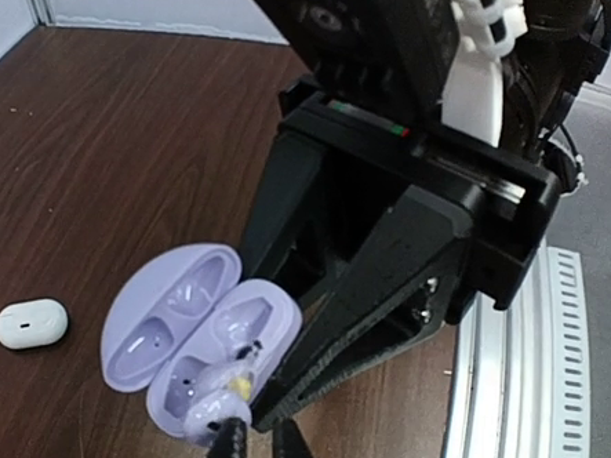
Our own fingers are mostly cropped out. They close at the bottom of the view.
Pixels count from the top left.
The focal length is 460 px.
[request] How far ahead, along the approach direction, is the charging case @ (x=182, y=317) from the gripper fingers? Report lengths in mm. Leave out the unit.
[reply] 30
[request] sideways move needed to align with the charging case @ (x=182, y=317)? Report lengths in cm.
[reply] left by 2.0
